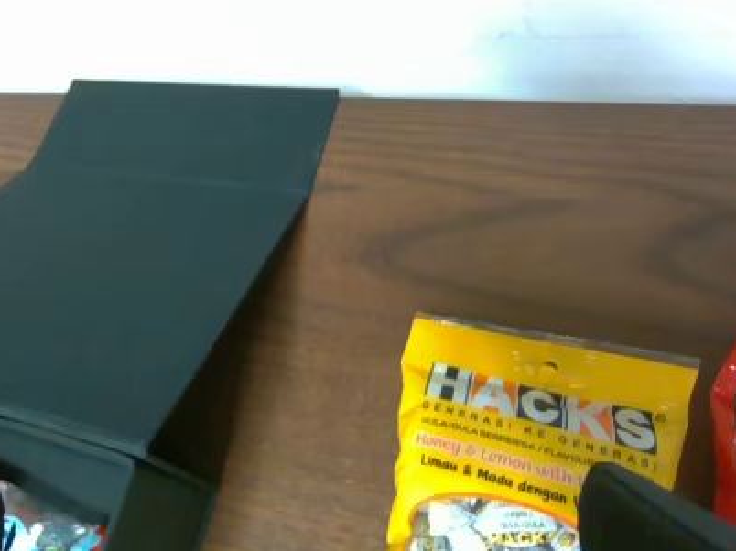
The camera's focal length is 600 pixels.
the yellow packet at column 530, row 405 depth along approach from the fingertips ... 13.0 cm
the yellow packet at column 530, row 405 left/right from fingers ... 10.0 cm to the right
